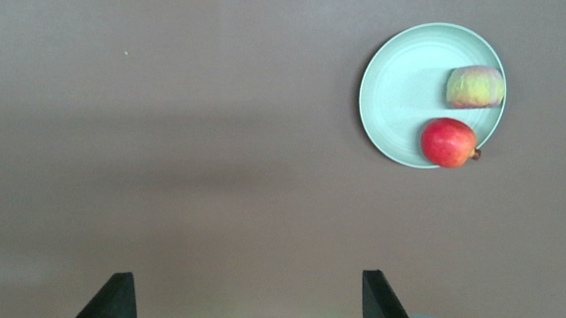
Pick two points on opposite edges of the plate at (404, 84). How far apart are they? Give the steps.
Real span ~ 22.9 cm
Opposite edges: (364, 125), (500, 61)
Span in the image = sqrt((500 - 364)**2 + (125 - 61)**2) = 150 px
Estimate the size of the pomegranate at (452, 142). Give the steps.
Real span ~ 7.7 cm
Opposite edges: (421, 142), (475, 142)
Span in the image = 475 - 421 = 54 px
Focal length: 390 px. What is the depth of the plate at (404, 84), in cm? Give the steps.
Distance = focal length * real span / span in the image = 390 * 22.9 / 150 = 59.5 cm
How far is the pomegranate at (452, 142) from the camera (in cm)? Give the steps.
Distance = focal length * real span / span in the image = 390 * 7.7 / 54 = 55.6 cm
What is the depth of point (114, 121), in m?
0.656
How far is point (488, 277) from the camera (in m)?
0.679
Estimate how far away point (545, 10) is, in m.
0.577
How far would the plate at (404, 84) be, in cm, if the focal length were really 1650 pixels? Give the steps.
Distance = focal length * real span / span in the image = 1650 * 22.9 / 150 = 251.9 cm
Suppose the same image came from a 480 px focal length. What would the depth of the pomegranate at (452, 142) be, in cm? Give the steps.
Distance = focal length * real span / span in the image = 480 * 7.7 / 54 = 68.4 cm
